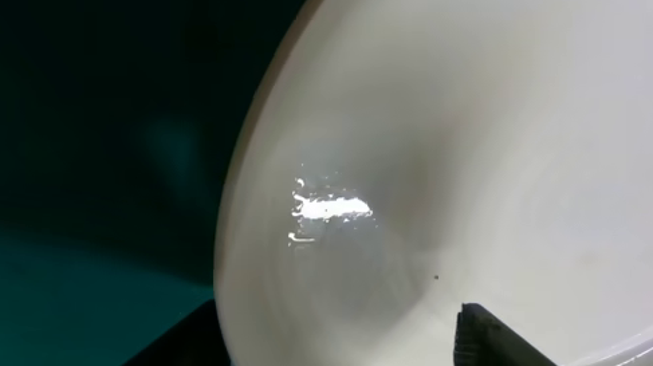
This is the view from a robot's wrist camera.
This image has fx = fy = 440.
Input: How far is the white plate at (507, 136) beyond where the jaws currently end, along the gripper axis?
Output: ~2.0 cm
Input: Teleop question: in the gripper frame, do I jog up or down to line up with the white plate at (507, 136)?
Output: Up
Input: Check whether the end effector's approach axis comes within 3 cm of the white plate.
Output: No
